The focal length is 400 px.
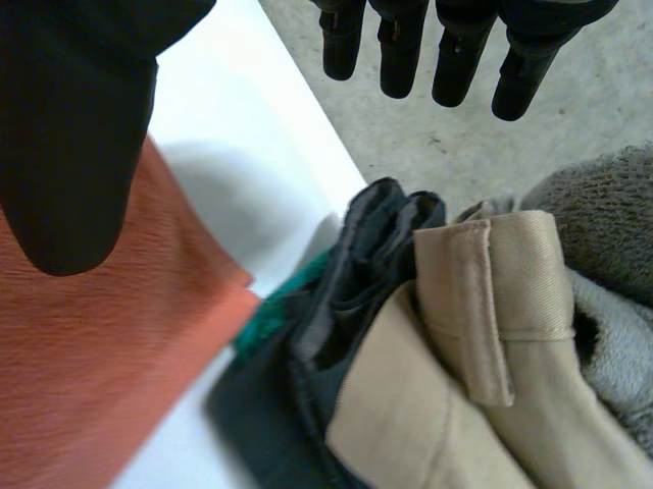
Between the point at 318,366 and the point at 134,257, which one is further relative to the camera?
the point at 134,257

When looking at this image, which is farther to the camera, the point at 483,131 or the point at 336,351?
the point at 483,131

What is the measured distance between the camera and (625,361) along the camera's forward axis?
10.6 centimetres

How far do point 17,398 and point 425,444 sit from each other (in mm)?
119

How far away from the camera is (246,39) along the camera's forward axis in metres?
0.409

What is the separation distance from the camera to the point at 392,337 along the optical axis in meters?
0.133

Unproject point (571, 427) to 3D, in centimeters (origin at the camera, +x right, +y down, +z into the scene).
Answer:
(6.7, 5.0, 10.8)

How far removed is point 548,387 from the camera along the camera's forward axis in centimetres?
11.1

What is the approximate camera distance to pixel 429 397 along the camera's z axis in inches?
4.67

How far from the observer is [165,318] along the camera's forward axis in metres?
0.169

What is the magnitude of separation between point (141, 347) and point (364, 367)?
0.089 metres

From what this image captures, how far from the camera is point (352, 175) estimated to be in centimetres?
51.9

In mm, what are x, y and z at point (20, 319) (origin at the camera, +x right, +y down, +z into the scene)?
(-95, 25, 126)

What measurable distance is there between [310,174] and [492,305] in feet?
0.938

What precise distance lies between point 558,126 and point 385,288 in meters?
0.431

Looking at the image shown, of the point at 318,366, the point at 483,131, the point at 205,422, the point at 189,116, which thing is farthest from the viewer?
the point at 483,131

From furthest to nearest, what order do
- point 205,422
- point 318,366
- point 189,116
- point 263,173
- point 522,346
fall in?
point 263,173
point 189,116
point 205,422
point 318,366
point 522,346

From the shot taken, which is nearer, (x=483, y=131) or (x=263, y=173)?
(x=263, y=173)

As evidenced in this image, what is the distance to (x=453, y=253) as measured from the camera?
13.2 cm

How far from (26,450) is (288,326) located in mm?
90

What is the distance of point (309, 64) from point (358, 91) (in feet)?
0.244

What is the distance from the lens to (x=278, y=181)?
31.9 centimetres

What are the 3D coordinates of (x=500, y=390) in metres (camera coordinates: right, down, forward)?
(0.052, 0.043, 0.116)
